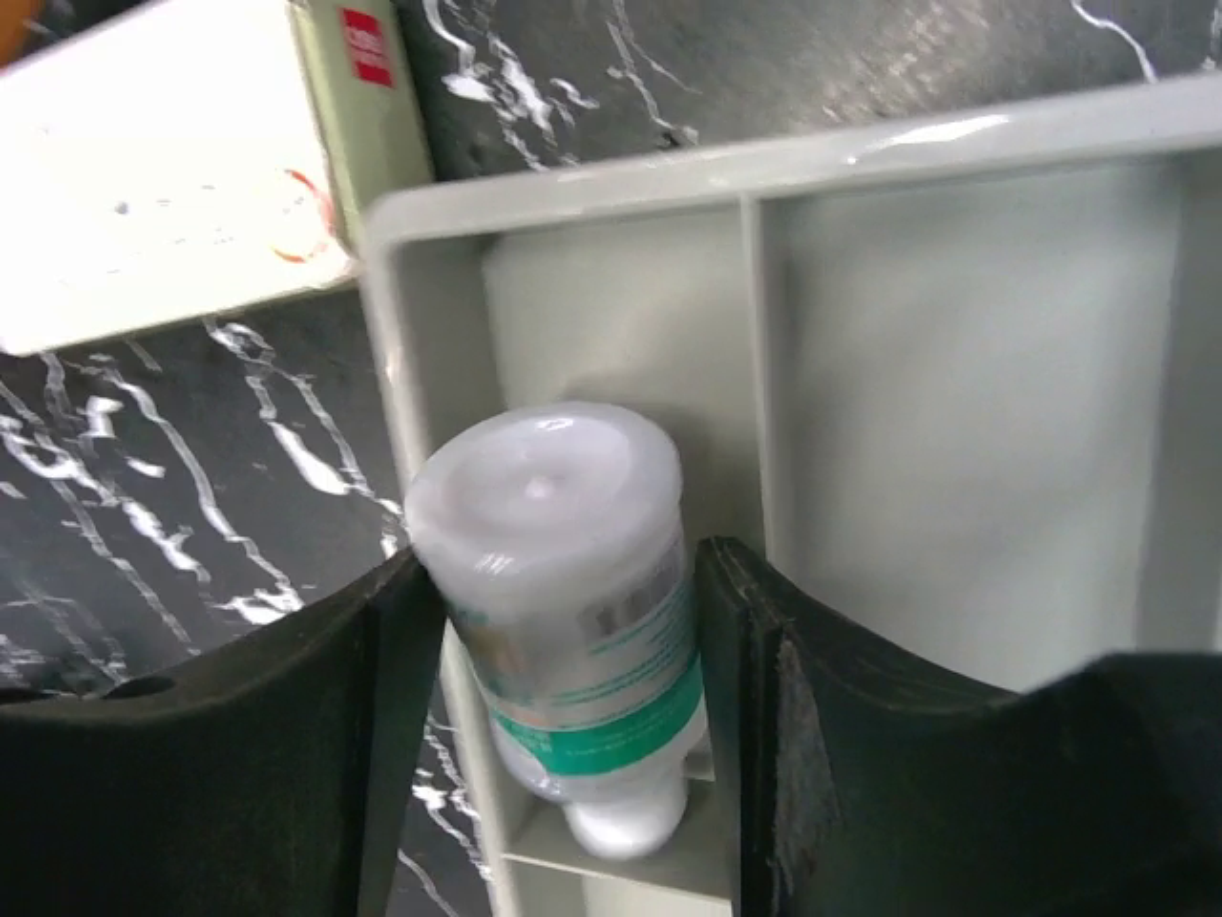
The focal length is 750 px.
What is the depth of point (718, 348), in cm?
15.5
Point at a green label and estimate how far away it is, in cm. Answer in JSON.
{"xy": [575, 753], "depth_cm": 13.2}
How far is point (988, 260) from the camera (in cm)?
13.4
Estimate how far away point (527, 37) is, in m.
0.147
